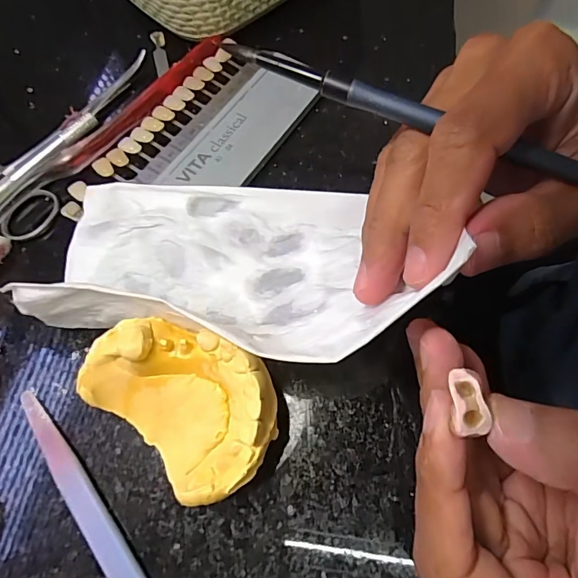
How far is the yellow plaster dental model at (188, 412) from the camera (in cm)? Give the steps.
Edge pixels: (113, 326), (253, 477)
Actual size: about 7.5 cm
Size in pixels = sqrt((253 - 113)^2 + (477 - 326)^2) = 206 px
Focal length: about 440 px
Distance = focal length * actual size / size in pixels = 440 * 7.5 / 206 = 16.0 cm
